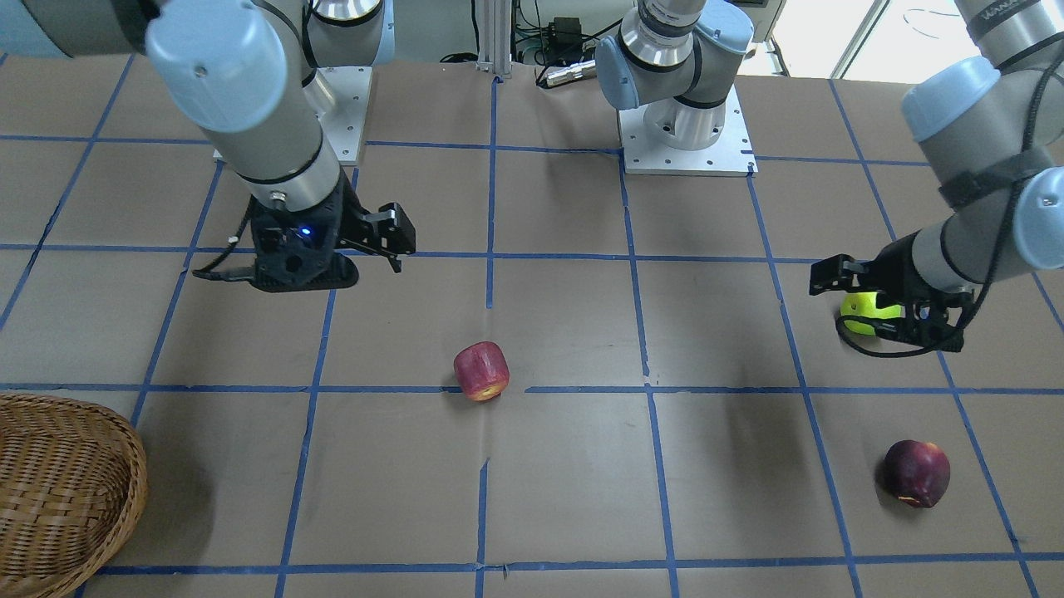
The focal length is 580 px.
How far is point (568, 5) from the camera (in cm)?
237.9
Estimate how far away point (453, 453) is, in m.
0.802
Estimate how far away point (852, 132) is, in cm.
115.8
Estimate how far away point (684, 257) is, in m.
0.990
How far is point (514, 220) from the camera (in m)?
1.007
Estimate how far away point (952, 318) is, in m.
0.584
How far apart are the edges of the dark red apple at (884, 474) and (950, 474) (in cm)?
7.4
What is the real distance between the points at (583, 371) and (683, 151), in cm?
49.1
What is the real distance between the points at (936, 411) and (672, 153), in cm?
60.4
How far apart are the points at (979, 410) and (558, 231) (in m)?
0.703
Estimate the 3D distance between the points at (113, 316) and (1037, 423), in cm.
140.4
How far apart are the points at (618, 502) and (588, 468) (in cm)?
5.8
